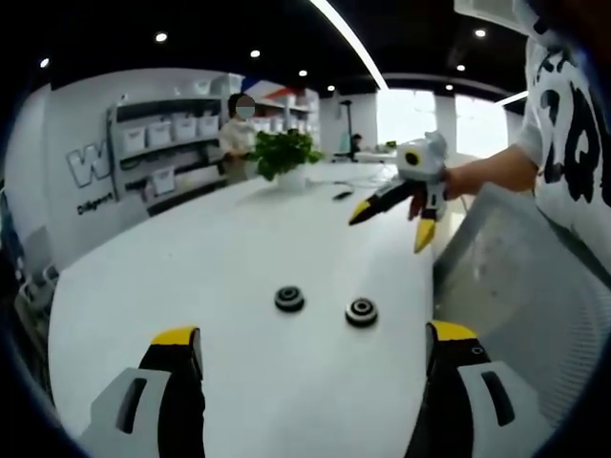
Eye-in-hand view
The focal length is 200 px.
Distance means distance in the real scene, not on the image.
<question>need distance the point at (210, 282) to the point at (180, 296)
Reply in plain English.</question>
<answer>As the crow flies, the point at (210, 282) to the point at (180, 296) is 0.066 m.</answer>
<question>Tell me how far into the scene the point at (450, 258) sits, measured from the camera. Reply in plain English.</question>
<answer>The range from the camera to the point at (450, 258) is 0.312 m.</answer>
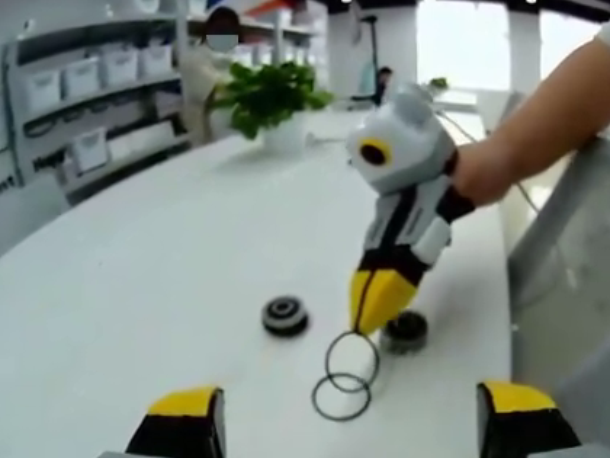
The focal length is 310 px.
<question>need distance the point at (254, 198) to the point at (227, 431)
Reply in plain English.</question>
<answer>As the crow flies, the point at (254, 198) to the point at (227, 431) is 0.466 m.</answer>
<question>Tell me how far into the scene the point at (461, 438) sits, measured from the camera. Reply in plain English.</question>
<answer>The range from the camera to the point at (461, 438) is 0.152 m.</answer>
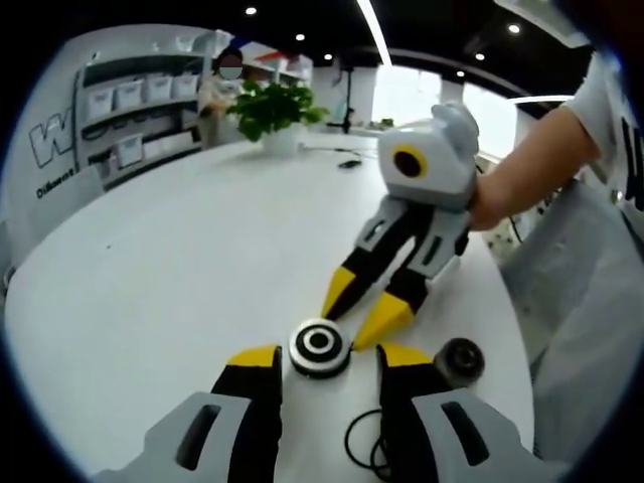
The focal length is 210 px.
<question>need distance the plant seen at (272, 107) to the point at (226, 301)
Reply in plain English.</question>
<answer>As the crow flies, the plant seen at (272, 107) to the point at (226, 301) is 0.653 m.</answer>
<question>Tell me how far into the scene the plant seen at (272, 107) sits, measured from the camera. Reply in plain English.</question>
<answer>The range from the camera to the plant seen at (272, 107) is 0.577 m.</answer>
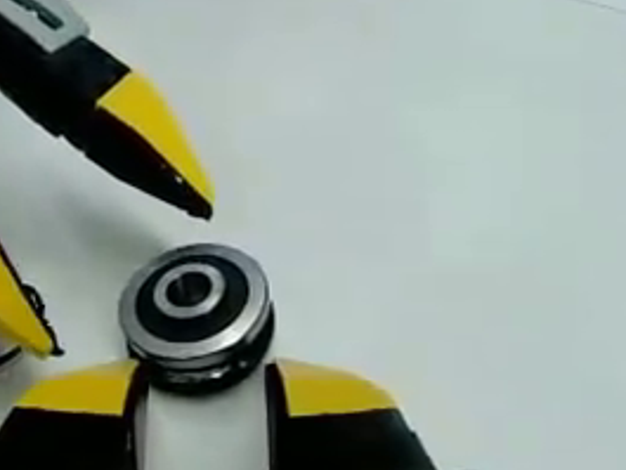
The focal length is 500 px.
<question>need distance the point at (433, 197) to the wheel seen at (194, 312)
Reply in plain English.</question>
<answer>As the crow flies, the point at (433, 197) to the wheel seen at (194, 312) is 0.099 m.</answer>
<question>Tell me how far into the scene the wheel seen at (194, 312) sits, measured from the camera. Reply in plain English.</question>
<answer>The range from the camera to the wheel seen at (194, 312) is 0.126 m.</answer>
